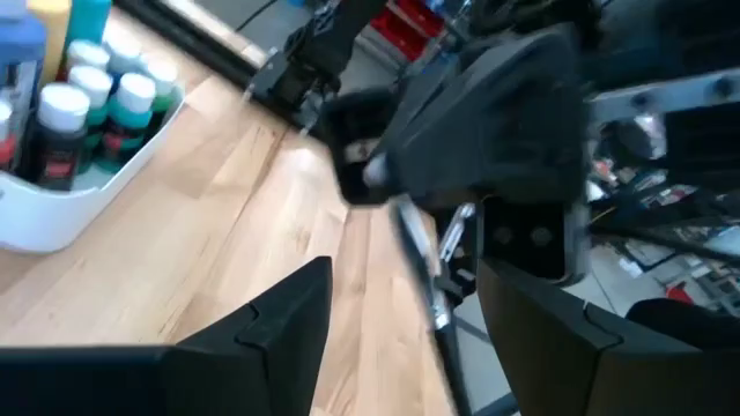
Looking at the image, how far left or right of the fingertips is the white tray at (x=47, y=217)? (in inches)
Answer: That's 9 in to the left.
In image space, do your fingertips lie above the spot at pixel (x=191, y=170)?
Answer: No.
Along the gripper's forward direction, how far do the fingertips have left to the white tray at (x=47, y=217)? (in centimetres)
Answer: Roughly 14 cm ahead of the tips.
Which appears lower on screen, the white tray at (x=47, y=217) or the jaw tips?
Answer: The jaw tips are lower in the image.
